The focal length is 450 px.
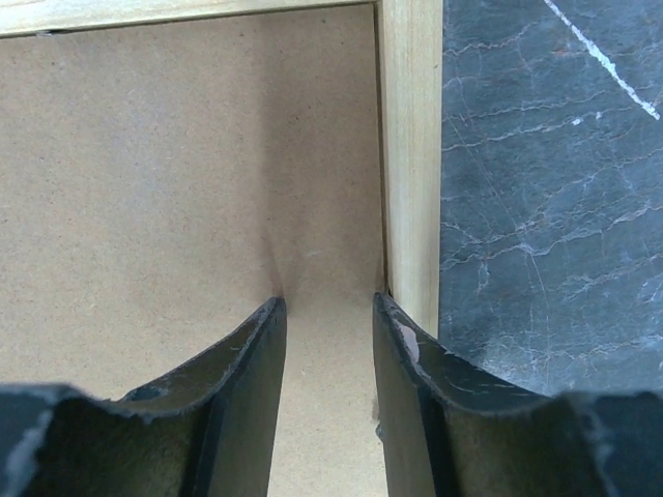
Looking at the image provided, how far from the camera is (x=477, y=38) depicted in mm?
129

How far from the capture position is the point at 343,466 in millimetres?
189

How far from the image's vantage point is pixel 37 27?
0.368 feet

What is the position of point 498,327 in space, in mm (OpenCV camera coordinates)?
(65, 31, 173)

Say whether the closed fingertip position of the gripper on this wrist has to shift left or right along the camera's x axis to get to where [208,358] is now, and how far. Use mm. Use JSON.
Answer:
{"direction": "left", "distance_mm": 23}

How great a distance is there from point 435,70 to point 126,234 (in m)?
0.10

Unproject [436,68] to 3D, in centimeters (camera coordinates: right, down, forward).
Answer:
(2.9, -5.0, 12.5)

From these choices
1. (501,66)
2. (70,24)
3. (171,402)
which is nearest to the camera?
(171,402)

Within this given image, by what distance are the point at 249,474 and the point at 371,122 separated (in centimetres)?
9.6

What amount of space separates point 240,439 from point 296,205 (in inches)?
2.98

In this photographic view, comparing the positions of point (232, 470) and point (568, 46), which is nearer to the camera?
point (232, 470)

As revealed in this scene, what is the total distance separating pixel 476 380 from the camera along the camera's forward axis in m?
0.08

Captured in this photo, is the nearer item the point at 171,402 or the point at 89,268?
the point at 171,402

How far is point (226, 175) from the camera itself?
13.3 centimetres

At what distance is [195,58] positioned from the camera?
11.9 cm

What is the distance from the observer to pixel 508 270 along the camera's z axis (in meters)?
0.16

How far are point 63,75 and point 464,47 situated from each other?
0.365 feet

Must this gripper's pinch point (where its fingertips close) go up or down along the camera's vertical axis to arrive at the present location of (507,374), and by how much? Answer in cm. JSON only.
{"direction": "down", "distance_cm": 3.3}

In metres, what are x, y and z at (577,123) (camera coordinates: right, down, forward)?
(0.079, -0.040, 0.142)

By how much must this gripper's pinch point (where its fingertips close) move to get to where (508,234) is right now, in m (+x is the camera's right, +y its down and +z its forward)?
(0.064, -0.024, 0.008)

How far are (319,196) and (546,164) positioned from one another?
76 mm

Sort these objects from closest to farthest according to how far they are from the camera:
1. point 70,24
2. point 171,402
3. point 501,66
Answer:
point 171,402 → point 70,24 → point 501,66

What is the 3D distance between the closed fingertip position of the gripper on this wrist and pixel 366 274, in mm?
17

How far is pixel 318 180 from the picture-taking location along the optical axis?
0.445 ft

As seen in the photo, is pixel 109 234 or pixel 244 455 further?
pixel 109 234

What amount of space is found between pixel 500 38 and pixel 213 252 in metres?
0.11

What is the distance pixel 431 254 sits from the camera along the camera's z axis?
150mm
